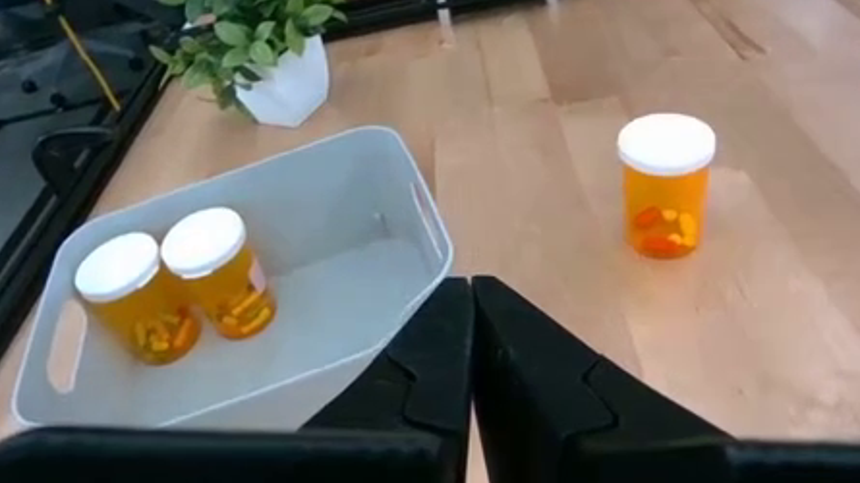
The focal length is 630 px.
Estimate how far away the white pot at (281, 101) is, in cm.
54.5
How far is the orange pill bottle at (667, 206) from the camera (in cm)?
33.0
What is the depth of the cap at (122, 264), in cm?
31.8
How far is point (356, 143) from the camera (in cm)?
35.5
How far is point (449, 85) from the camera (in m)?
0.526
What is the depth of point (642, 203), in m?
0.321
